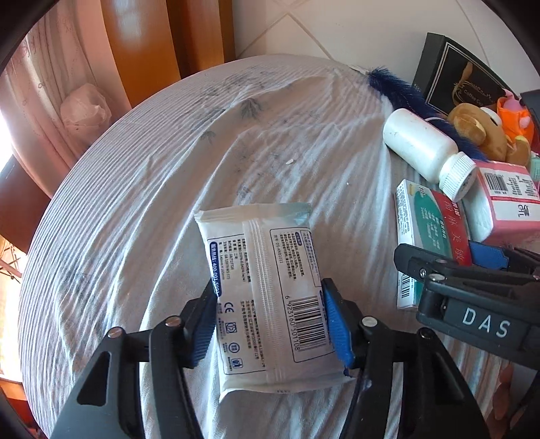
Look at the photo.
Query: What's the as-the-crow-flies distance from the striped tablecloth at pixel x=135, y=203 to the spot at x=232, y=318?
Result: 13.0 cm
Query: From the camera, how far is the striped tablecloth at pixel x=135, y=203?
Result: 14.9 cm
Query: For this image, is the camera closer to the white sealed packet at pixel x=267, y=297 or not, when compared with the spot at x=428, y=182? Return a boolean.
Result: true
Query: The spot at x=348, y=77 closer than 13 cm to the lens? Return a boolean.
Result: false
